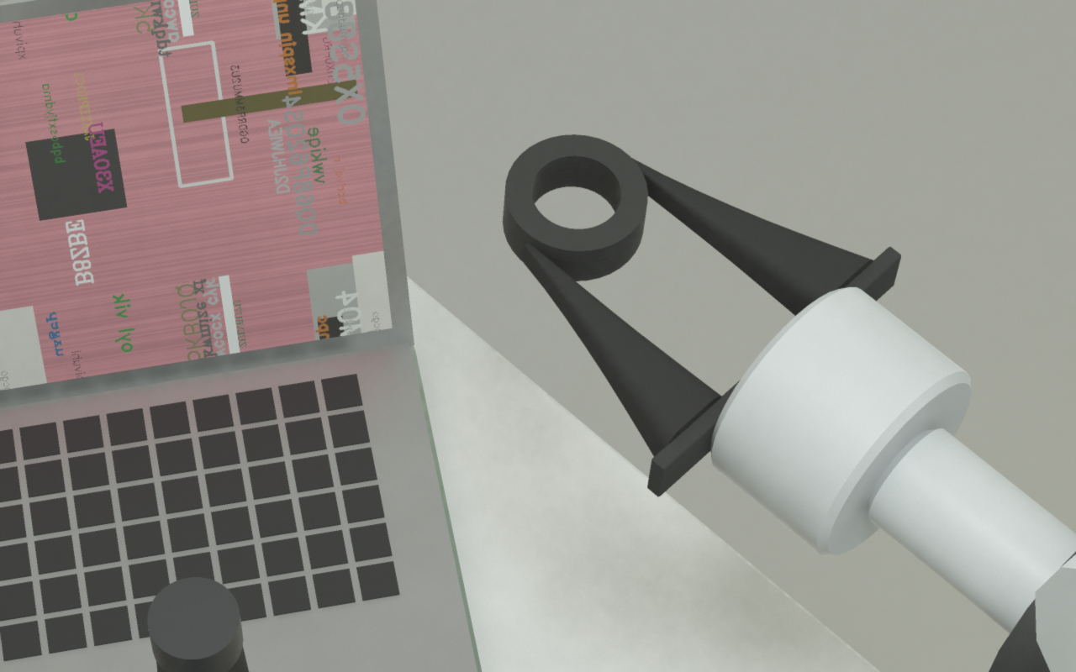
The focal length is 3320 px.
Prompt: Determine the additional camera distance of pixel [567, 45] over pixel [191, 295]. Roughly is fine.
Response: Approximately 4 feet.

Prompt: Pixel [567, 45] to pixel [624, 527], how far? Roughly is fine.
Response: Approximately 4 feet.

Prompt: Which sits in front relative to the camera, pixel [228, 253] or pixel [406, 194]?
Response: Pixel [228, 253].

